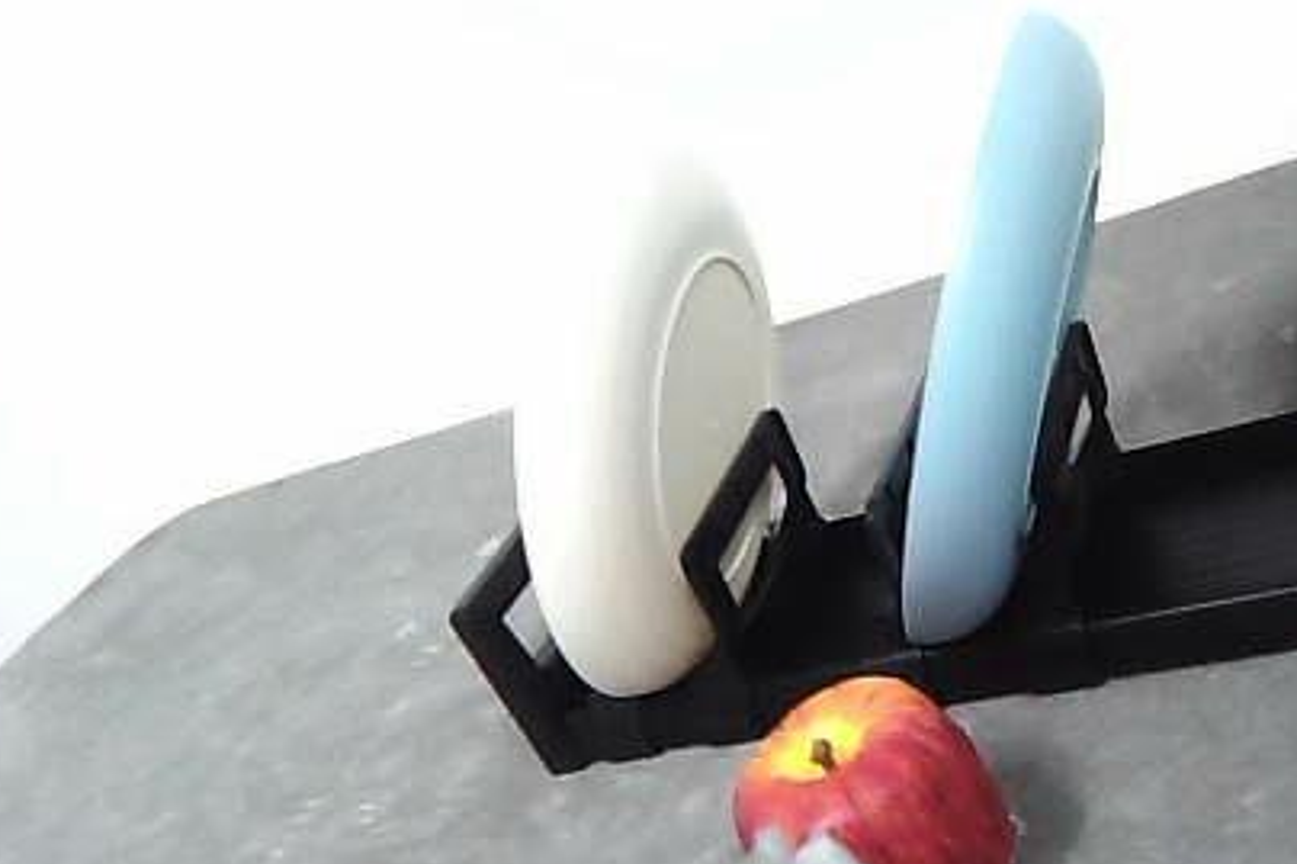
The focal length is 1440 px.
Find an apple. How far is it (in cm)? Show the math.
Position in the image: (868, 766)
Opposite edges: (767, 739), (1014, 847)
Size in pixels = √((1014 − 767)² + (847 − 739)²) = 270 px
Real size ≈ 7.3 cm
Depth = focal length × real size / size in pixels = 1440 × 7.3 / 270 = 38.9 cm
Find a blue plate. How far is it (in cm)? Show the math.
Position in the image: (1016, 284)
Opposite edges: (928, 641), (1075, 36)
Size in pixels = √((1075 − 928)² + (641 − 36)²) = 623 px
Real size ≈ 17.6 cm
Depth = focal length × real size / size in pixels = 1440 × 17.6 / 623 = 40.7 cm
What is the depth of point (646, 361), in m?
0.454
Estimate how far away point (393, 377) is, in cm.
95.8
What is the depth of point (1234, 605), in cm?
43.4
